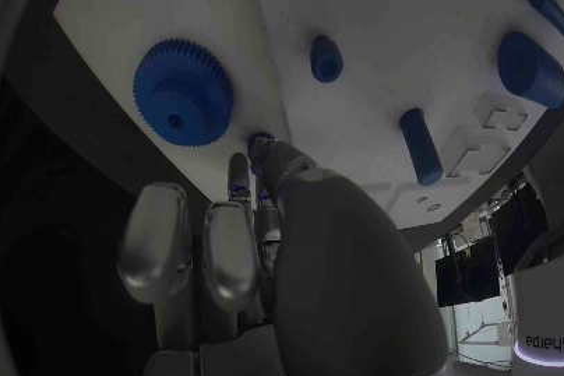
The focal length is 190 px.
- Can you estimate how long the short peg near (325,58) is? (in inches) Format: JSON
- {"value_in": 0.7}
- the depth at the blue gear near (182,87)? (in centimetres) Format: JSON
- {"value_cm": 7.6}
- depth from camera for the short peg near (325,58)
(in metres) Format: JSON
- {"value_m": 0.062}
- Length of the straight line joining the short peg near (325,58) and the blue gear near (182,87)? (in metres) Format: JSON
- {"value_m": 0.070}
